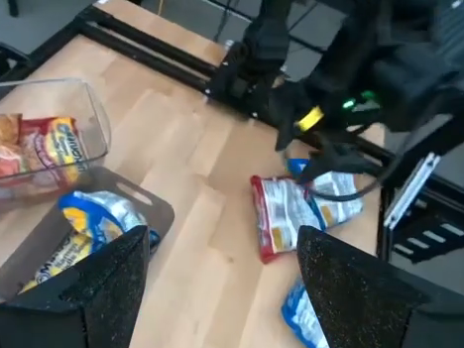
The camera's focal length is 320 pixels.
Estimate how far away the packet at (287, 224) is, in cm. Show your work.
Real span ≈ 12.8 cm
Edge pixels: (282, 177), (291, 250)
Span in the image = √((291 − 282)² + (250 − 177)²) = 74 px
Distance from the camera = focal length × real span / span in the image = 320 × 12.8 / 74 = 55.4 cm
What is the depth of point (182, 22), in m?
2.179
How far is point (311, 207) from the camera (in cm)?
55.5
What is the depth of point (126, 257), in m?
0.080
